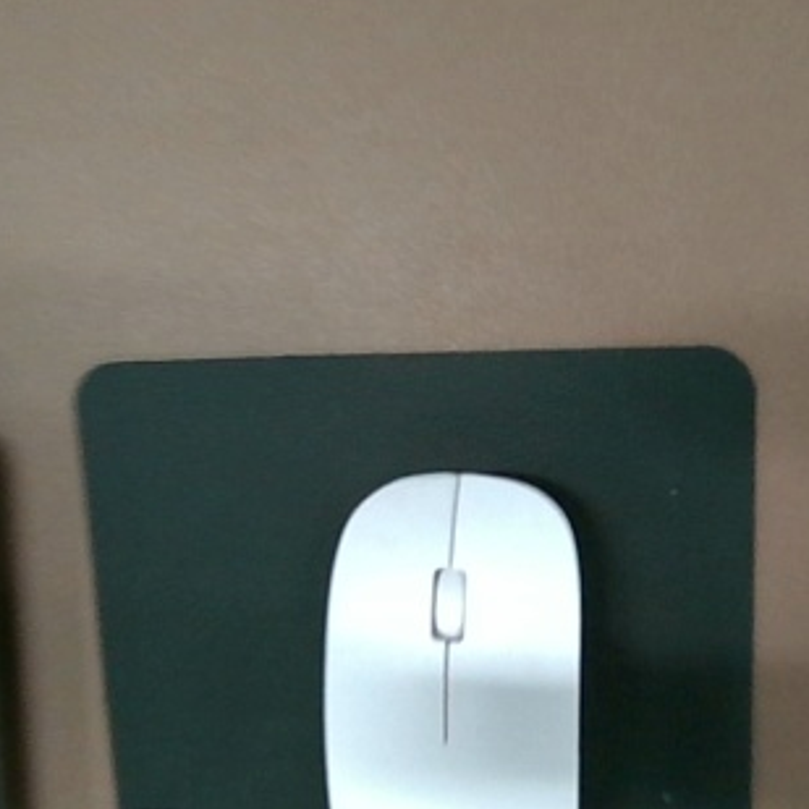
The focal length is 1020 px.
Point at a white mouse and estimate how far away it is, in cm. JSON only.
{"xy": [454, 697], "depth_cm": 22.2}
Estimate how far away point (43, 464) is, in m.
0.250
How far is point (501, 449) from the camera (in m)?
0.234
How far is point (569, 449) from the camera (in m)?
0.231
